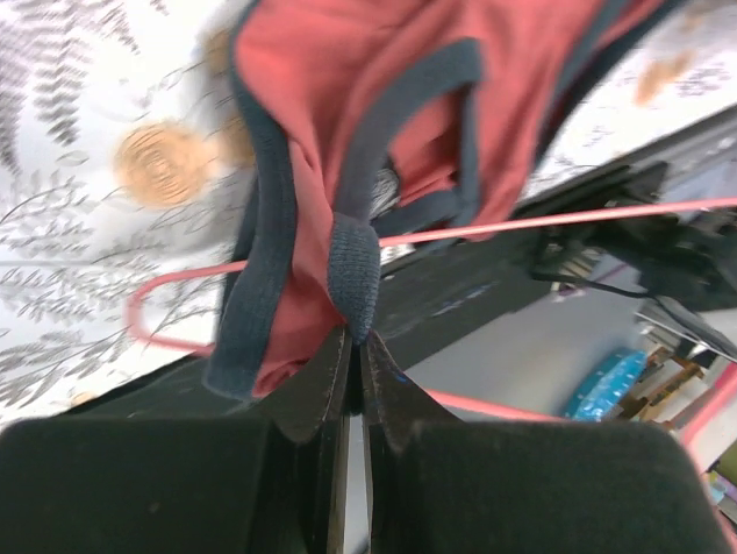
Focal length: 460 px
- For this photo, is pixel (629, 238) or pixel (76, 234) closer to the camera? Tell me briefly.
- Pixel (76, 234) is closest.
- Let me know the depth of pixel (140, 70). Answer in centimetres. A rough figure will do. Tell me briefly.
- Somewhere near 18 centimeters.
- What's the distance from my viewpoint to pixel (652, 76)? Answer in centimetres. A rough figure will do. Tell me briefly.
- About 40 centimeters.
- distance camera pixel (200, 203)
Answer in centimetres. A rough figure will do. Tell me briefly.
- 22 centimeters from the camera.
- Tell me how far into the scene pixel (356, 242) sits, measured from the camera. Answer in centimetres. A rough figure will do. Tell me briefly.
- The depth is 14 centimeters.
